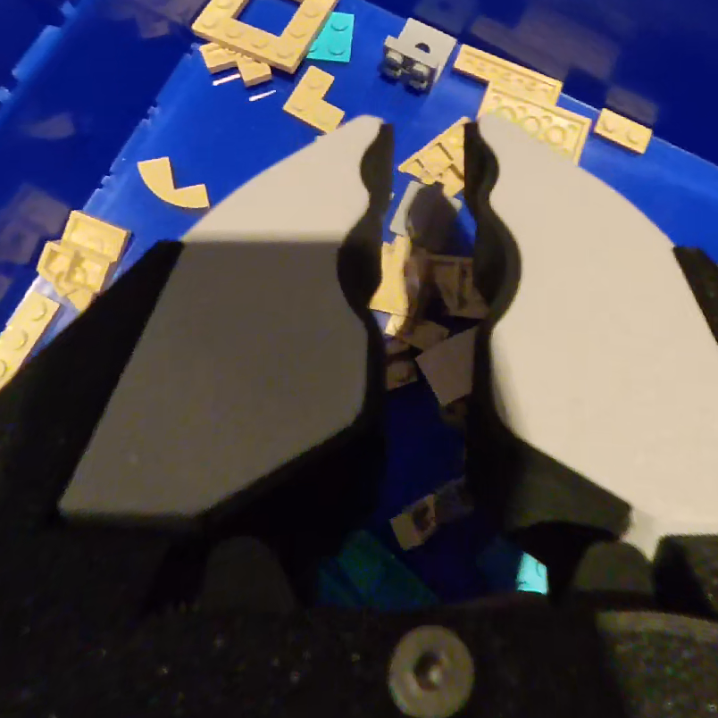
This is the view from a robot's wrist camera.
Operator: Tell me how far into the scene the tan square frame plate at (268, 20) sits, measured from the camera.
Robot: 0.201m.
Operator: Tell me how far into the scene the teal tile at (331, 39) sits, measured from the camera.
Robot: 0.198m.
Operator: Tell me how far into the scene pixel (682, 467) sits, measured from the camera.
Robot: 0.070m.
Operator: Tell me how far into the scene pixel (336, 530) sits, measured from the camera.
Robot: 0.083m.
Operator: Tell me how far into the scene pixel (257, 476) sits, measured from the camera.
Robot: 0.072m.
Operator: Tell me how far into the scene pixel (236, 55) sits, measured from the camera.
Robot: 0.195m.
